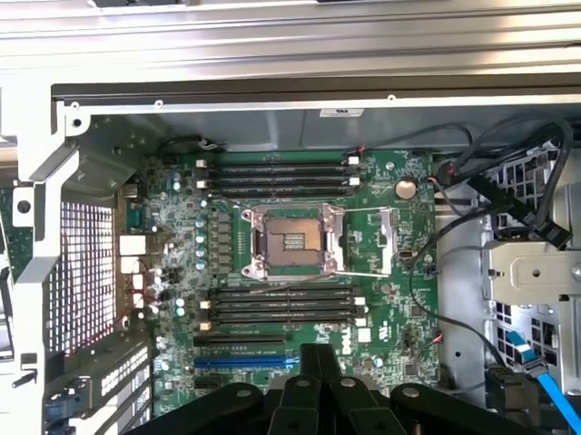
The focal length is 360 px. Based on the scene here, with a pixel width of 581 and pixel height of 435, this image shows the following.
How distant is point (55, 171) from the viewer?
0.22m

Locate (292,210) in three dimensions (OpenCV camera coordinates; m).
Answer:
(0.003, -0.011, 0.358)

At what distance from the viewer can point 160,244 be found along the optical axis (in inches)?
14.06

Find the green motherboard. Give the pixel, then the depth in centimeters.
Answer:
(380, 272), 35.5 centimeters

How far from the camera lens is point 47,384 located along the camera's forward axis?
0.21 m

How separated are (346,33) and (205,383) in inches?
15.31

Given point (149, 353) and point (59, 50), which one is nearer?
point (149, 353)

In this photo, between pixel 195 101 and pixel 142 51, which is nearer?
pixel 195 101

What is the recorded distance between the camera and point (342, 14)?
1.259 ft

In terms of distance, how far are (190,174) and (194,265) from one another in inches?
3.62

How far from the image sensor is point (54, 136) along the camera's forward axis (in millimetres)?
210

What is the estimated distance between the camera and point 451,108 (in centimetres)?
22.9

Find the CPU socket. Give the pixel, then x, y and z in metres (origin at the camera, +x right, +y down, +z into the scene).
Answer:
(292,241), at (0.003, 0.020, 0.356)

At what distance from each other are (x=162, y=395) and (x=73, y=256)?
0.581ft

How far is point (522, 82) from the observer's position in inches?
8.26

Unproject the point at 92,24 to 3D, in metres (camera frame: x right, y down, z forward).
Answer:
(-0.215, -0.214, 0.384)

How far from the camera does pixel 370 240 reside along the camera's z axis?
1.173ft

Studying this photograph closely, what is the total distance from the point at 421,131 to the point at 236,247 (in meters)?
0.20

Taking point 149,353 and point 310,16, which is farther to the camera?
point 310,16
